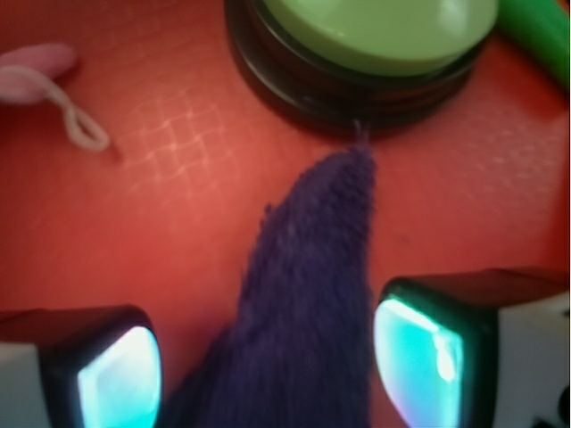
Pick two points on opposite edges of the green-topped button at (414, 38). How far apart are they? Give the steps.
True size ≈ 4.8 cm
Edge pixels: (293, 38), (483, 38)
Apparent size = 483 − 293 = 190 px
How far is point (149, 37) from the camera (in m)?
0.097
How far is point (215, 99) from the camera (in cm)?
9.6
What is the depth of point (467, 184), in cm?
9.8
